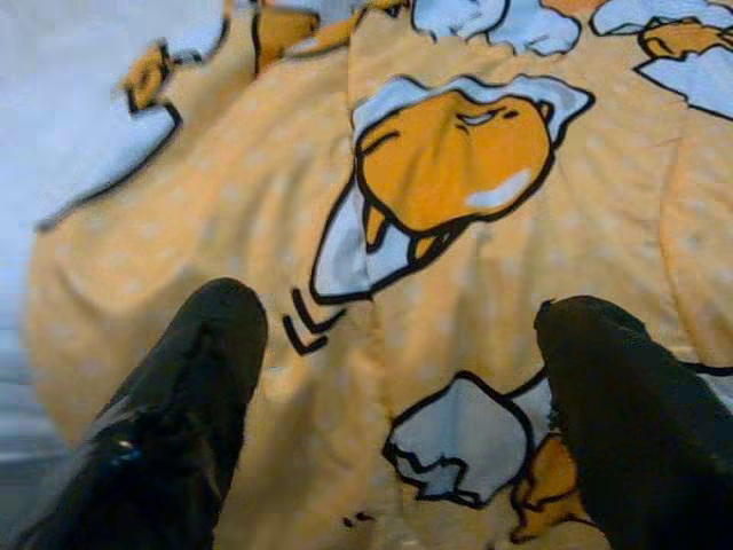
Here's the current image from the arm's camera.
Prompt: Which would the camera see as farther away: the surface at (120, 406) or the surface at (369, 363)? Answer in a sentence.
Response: I'd go with the surface at (369, 363).

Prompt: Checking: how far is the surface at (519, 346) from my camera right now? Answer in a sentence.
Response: It's about 25.4 cm away.

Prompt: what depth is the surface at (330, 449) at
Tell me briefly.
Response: 28.7 cm from the camera.

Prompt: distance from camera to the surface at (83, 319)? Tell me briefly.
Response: 25.9 cm from the camera.

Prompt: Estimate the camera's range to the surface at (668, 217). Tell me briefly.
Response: Somewhere near 25.3 cm.

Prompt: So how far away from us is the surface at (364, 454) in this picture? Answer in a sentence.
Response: The depth is 28.0 cm.

